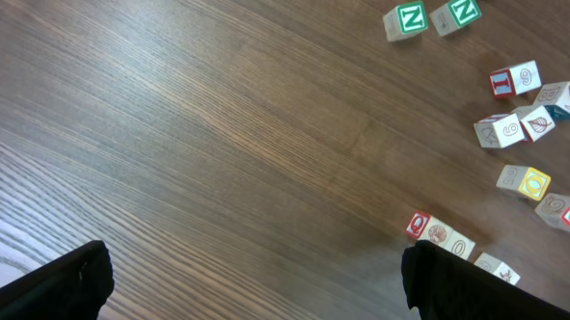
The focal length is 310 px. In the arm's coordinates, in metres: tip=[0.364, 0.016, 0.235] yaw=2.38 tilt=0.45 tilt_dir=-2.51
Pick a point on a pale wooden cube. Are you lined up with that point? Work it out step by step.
Pale wooden cube: at (500, 133)
Going straight down, the gripper lands at: (241, 174)
Gap right in the image ≈ 0.276 m
Gap up in the image ≈ 0.046 m
Image right, in the arm's axes = (cos(yaw), sin(yaw)) = (cos(2.38), sin(2.38)) = (-0.724, 0.690)
Image up, in the arm's axes = (-sin(yaw), cos(yaw)) = (-0.690, -0.724)
Move = gap right × image right + gap up × image up = 0.276 × (-0.724, 0.690) + 0.046 × (-0.690, -0.724) = (-0.232, 0.157) m
Target = tip + move = (0.364, 0.016) + (-0.232, 0.157) = (0.132, 0.173) m
Distance to move = √((-0.232)² + 0.157²) = 0.280 m
Lined up (within 0.02 m)? 0.280 ≥ 0.02, so no
